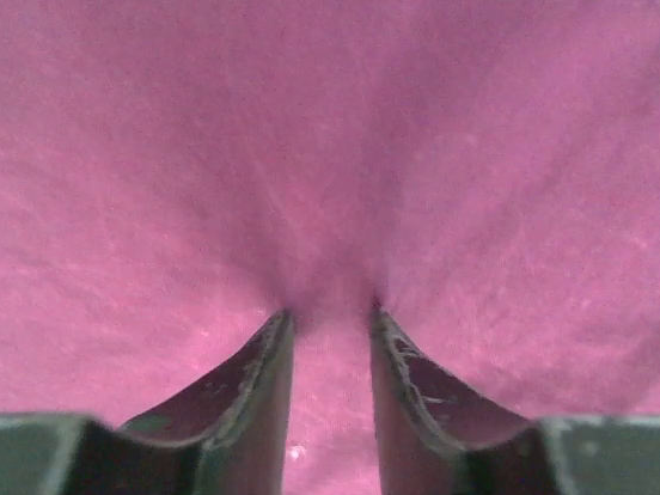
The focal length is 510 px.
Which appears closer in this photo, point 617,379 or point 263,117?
point 263,117

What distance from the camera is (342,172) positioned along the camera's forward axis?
0.128 meters

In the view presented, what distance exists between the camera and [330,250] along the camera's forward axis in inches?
5.43

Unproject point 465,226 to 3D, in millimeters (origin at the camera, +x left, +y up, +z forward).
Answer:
(-35, 5, 132)

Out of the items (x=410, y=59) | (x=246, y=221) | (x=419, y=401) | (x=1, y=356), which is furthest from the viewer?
(x=1, y=356)

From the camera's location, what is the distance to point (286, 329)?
12.8cm

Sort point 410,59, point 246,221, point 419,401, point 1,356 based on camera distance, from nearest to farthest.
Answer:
point 419,401
point 410,59
point 246,221
point 1,356

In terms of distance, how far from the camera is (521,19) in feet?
0.358

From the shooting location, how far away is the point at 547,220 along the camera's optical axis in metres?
0.129

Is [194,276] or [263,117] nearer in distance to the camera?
[263,117]

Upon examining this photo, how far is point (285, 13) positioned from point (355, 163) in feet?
0.121

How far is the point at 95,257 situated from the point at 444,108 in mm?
102

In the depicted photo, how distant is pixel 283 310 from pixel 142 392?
0.203ft

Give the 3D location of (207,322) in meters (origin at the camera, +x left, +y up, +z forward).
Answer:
(0.036, -0.022, 0.152)

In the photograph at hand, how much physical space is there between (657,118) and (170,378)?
0.500 ft

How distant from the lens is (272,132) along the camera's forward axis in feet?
0.409

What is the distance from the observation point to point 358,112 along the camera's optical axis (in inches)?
4.75

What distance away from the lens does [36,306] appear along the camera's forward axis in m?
0.155

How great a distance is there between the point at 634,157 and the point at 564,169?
16 mm

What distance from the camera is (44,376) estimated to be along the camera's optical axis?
0.168 meters

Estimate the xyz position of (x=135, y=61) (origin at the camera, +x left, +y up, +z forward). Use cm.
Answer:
(4.5, 4.3, 11.9)

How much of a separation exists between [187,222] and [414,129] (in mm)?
64

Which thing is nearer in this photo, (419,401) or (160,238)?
(419,401)
